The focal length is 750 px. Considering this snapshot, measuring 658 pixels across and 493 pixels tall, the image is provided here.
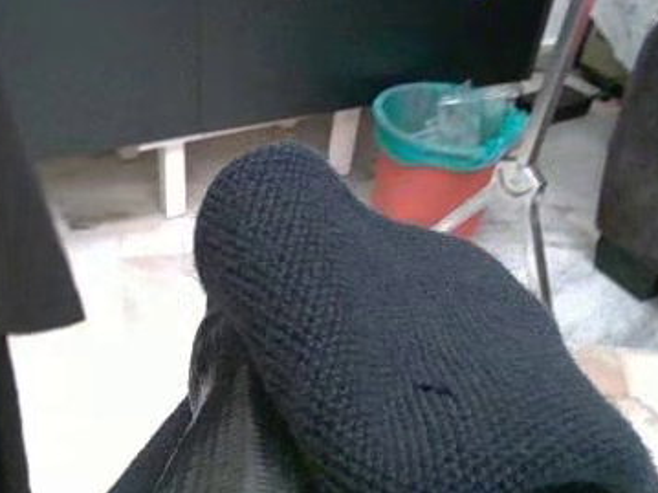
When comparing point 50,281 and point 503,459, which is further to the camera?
point 50,281

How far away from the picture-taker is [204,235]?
75 millimetres

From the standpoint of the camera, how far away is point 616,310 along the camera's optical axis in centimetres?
137.3

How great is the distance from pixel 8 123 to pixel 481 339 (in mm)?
466

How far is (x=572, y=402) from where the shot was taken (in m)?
0.066

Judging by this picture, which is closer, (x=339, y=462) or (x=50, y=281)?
(x=339, y=462)

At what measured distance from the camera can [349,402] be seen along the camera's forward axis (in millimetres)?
59

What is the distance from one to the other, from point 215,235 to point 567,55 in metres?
0.958

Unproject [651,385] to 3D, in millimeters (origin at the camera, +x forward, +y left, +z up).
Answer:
(1226, -517, -225)

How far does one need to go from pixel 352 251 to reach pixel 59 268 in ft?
1.634

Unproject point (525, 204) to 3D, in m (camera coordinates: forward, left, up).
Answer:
(1.074, -0.274, 0.059)

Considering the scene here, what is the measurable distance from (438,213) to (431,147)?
0.134m

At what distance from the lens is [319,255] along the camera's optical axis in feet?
0.225

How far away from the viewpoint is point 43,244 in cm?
51.5

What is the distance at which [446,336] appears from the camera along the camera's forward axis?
2.64 inches

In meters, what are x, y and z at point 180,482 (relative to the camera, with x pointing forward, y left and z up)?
(0.063, 0.013, -0.020)

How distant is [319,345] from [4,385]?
24.78 inches

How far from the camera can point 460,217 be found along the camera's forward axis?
3.864 feet

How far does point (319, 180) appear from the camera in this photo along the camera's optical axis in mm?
77
